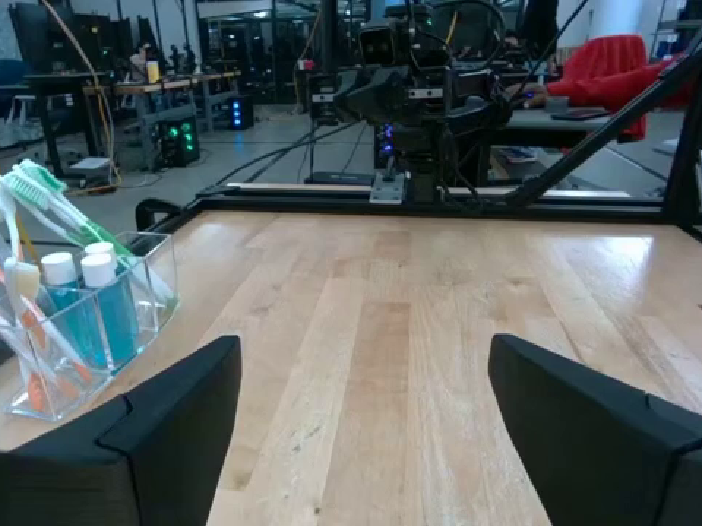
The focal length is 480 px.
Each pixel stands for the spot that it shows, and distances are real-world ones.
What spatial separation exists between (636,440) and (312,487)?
9.74 inches

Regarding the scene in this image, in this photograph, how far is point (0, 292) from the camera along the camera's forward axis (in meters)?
0.320

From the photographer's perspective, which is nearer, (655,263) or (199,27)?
(655,263)

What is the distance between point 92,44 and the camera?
403.3cm

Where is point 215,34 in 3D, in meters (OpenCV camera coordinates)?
(-1.515, -2.554, 5.188)

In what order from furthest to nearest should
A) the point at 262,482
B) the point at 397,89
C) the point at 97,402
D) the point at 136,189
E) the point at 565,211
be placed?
the point at 136,189 > the point at 565,211 > the point at 397,89 > the point at 97,402 > the point at 262,482

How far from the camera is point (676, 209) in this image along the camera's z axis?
695 millimetres

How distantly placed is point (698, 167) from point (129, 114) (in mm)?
4985

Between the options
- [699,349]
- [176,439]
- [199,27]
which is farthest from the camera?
[199,27]

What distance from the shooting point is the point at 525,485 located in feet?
0.928

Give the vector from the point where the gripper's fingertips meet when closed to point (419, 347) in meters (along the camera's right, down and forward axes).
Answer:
(0.056, 0.054, 0.308)

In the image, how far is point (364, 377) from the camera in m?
0.378

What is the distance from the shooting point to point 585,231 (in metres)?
0.677

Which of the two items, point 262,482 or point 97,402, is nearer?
point 262,482

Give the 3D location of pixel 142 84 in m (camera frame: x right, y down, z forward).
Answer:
(-1.991, -1.709, 4.381)

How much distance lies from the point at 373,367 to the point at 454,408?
0.245ft

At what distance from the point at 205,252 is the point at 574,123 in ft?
3.207

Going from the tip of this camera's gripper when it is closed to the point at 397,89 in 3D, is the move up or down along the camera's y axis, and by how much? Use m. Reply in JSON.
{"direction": "up", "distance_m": 0.216}

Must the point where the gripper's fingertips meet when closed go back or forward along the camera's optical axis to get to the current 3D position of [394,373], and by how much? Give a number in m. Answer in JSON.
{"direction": "forward", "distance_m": 0.273}

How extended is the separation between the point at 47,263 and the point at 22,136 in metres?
5.894

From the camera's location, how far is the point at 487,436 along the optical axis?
1.051ft

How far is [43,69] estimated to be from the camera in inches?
152.63

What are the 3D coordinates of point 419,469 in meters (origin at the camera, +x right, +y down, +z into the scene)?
(0.041, 0.127, 0.292)

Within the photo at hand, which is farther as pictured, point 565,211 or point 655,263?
point 565,211

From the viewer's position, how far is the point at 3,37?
4.920m

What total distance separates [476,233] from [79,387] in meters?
0.521

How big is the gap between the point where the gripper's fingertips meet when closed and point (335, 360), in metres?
0.296
